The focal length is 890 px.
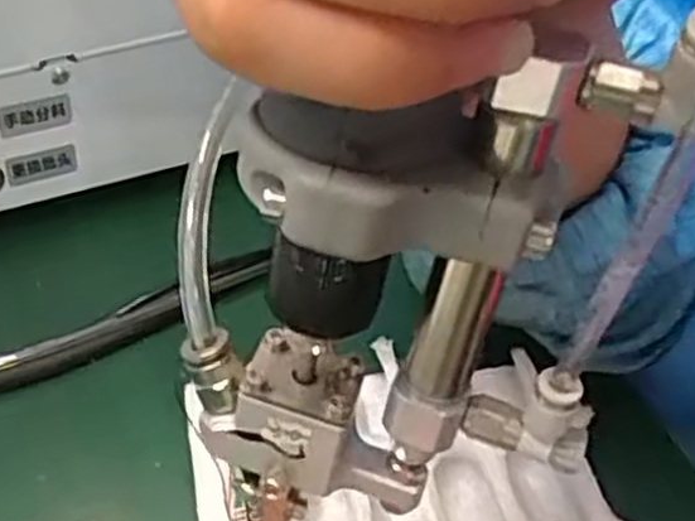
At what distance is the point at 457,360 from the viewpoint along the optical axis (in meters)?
0.182

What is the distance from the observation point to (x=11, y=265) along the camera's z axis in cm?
35.6

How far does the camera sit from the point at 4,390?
0.317 meters

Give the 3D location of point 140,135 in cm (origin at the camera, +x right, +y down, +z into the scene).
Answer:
(-9.0, -5.4, 37.4)

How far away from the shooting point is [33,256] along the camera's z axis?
1.190ft

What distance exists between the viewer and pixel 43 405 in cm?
31.7

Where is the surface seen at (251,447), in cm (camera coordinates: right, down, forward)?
(-2.2, 4.2, 19.9)

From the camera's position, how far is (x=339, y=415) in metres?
0.188

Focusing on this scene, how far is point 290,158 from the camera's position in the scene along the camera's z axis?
14.7 cm

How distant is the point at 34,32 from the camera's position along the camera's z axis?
0.321m

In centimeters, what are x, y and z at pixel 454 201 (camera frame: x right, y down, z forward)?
(1.6, -1.0, 14.7)

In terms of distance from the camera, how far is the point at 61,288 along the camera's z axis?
0.361 m
